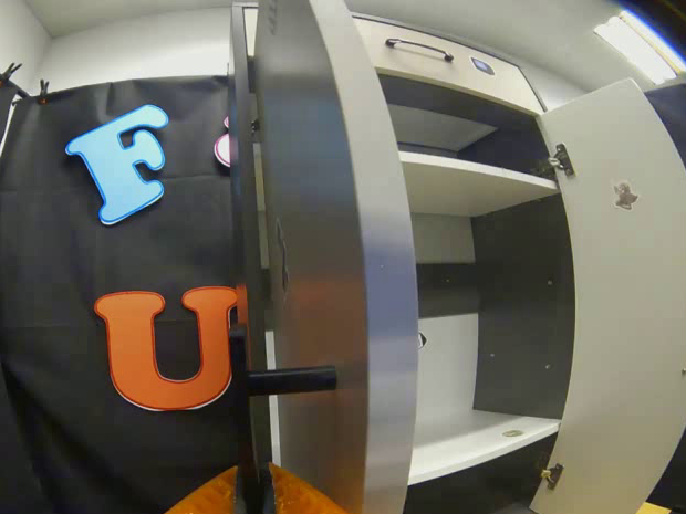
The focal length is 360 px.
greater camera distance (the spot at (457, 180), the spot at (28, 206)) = spot at (28, 206)
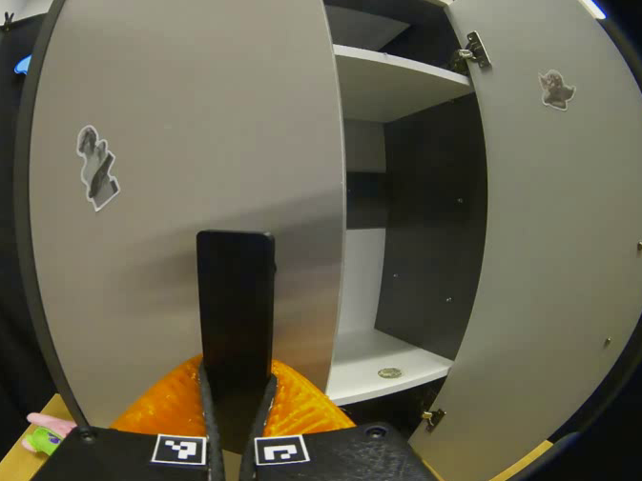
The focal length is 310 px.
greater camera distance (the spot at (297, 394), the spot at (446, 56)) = spot at (446, 56)
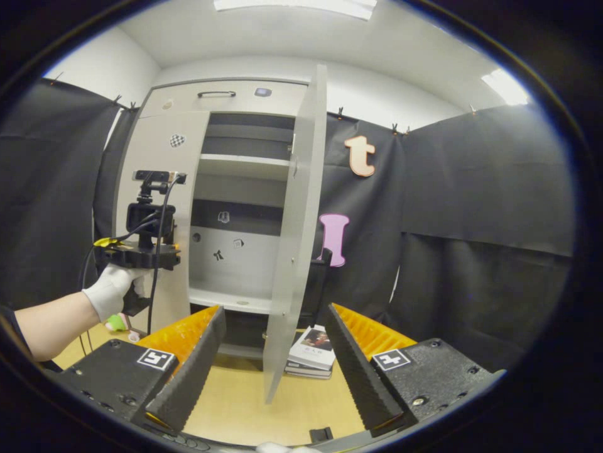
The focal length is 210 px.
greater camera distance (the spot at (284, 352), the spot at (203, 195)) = spot at (203, 195)
